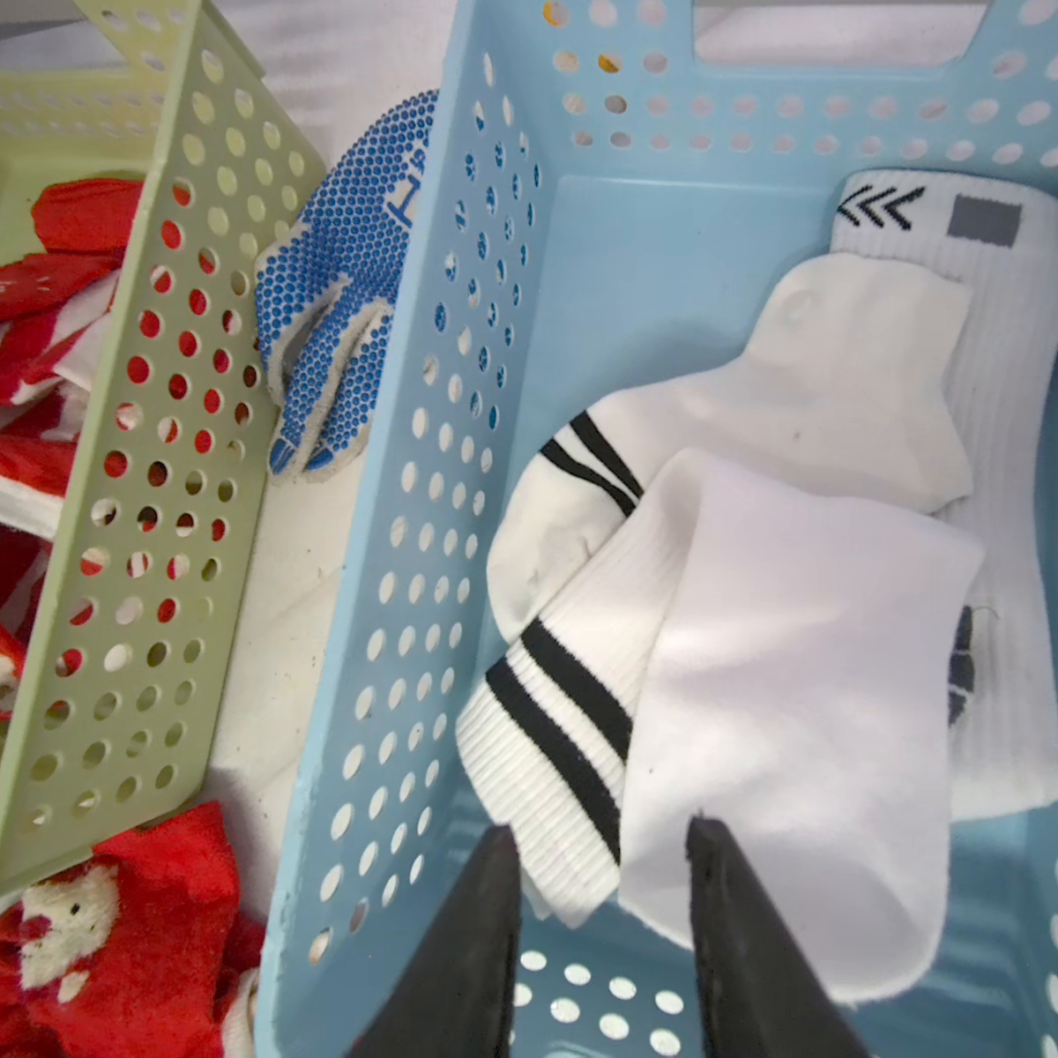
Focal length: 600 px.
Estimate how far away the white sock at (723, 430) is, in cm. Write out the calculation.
Actual size ~ 15.0 cm
Edge pixels: (511, 495), (947, 362)
Size in the image = sqrt((947 - 511)**2 + (495 - 362)**2) = 456 px
Distance = focal length * actual size / size in the image = 600 * 15.0 / 456 = 19.7 cm
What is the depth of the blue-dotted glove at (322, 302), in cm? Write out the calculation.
Actual size ~ 13.9 cm
Edge pixels: (288, 473), (356, 141)
Size in the image = sqrt((356 - 288)**2 + (473 - 141)**2) = 339 px
Distance = focal length * actual size / size in the image = 600 * 13.9 / 339 = 24.6 cm
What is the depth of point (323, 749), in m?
0.149
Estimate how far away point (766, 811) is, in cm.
14.7
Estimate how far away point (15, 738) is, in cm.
16.9
